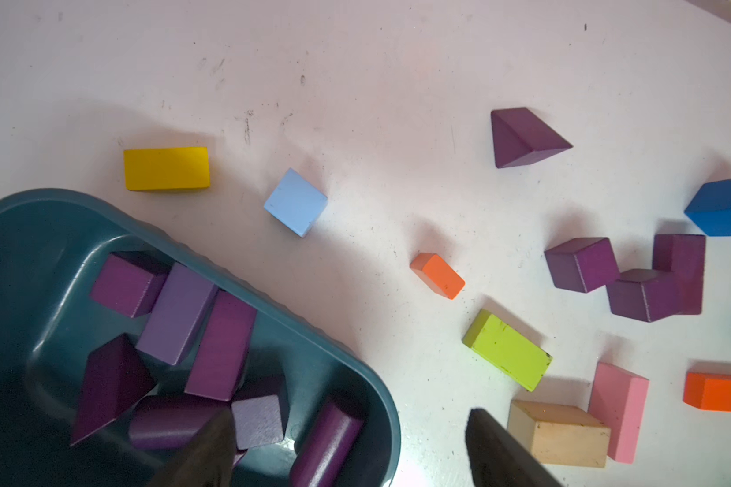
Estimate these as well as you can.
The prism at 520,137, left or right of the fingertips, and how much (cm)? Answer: right 11.6 cm
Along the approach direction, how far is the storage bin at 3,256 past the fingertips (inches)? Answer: 3.0 in
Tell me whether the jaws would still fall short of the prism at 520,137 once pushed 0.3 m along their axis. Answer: nope
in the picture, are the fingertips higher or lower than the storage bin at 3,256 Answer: lower
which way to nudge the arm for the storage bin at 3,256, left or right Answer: left
